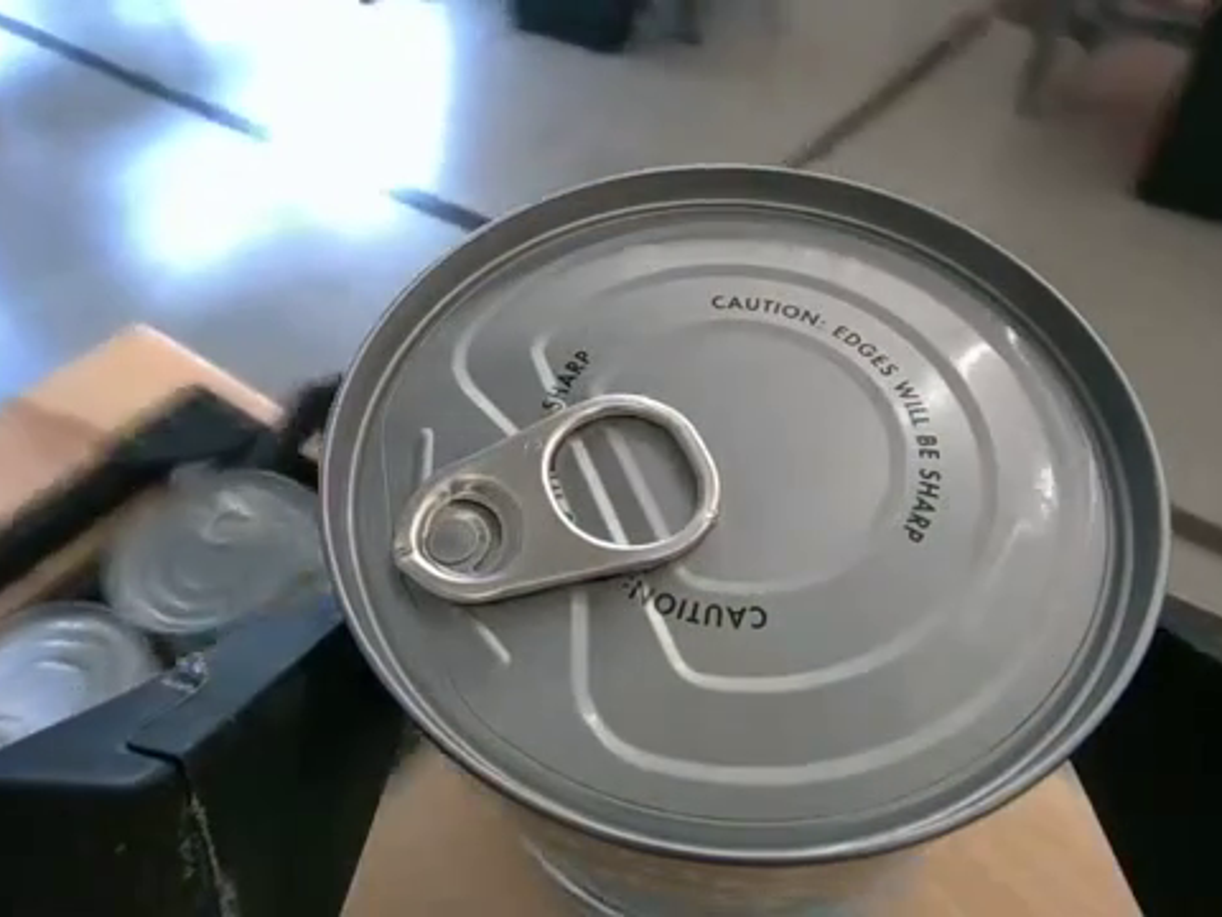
1. In this image, is the lid at [780, 701] narrower than 20 cm? Answer yes or no.
yes
2. Between the tin at [220, 556] and the lid at [780, 701], which is nearer the lens?
Of the lid at [780, 701] and the tin at [220, 556], the camera is closer to the lid.
